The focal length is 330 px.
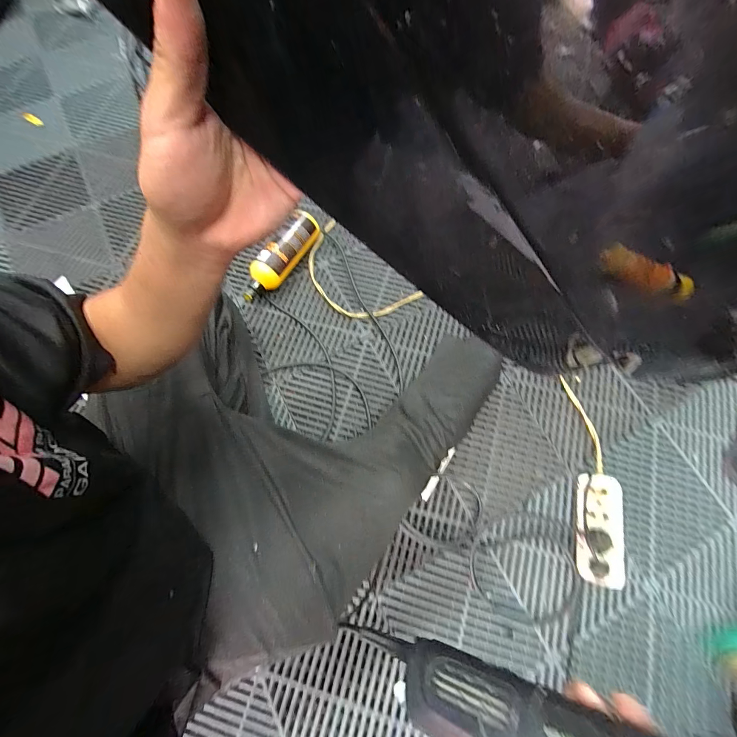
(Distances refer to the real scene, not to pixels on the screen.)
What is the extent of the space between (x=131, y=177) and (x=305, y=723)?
1098 mm

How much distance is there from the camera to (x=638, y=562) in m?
0.539

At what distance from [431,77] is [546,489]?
24.32 inches

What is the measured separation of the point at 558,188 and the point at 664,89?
0.152 feet

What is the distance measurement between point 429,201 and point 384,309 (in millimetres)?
470

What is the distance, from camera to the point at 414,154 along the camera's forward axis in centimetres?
17.8

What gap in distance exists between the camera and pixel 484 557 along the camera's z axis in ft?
1.764

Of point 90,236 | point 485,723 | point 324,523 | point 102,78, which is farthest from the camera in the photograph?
point 102,78

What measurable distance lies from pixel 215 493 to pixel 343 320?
39.5 centimetres

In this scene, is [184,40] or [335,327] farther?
[335,327]

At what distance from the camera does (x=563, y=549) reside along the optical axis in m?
0.543

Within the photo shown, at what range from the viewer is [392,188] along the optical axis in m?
0.197

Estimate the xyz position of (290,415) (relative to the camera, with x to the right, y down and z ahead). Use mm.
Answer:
(-147, 87, 612)

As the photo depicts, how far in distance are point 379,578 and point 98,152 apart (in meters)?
1.122

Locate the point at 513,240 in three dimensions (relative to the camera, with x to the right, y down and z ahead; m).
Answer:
(0.091, -0.081, 0.208)

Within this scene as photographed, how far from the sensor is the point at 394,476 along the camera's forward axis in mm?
368

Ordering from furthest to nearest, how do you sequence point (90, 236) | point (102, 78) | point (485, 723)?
point (102, 78) → point (90, 236) → point (485, 723)

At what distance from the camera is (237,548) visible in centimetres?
36.1

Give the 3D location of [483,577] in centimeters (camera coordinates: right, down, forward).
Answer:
(18.5, 33.7, 53.2)

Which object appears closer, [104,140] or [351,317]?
[351,317]

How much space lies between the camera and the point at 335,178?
0.198 meters

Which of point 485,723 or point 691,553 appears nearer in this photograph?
point 485,723

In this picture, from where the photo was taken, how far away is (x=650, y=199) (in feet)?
0.511
